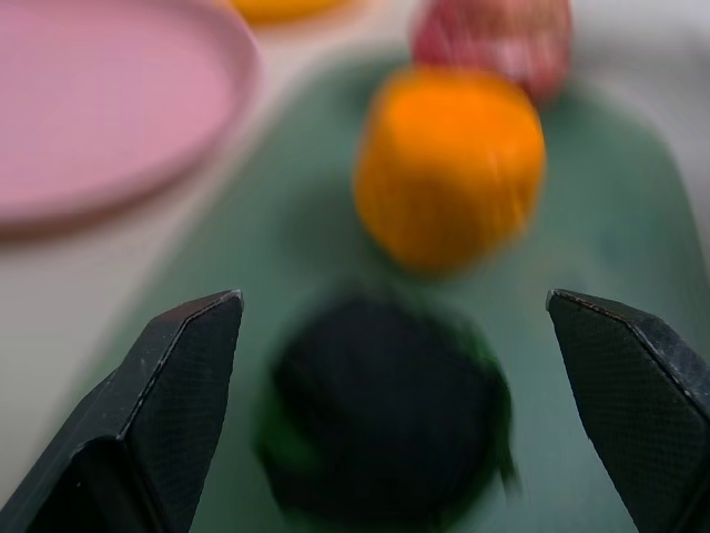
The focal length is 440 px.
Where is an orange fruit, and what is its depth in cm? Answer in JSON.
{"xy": [449, 171], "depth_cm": 13.5}
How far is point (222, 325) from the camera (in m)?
0.09
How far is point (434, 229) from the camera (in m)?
0.15
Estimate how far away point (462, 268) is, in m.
0.16
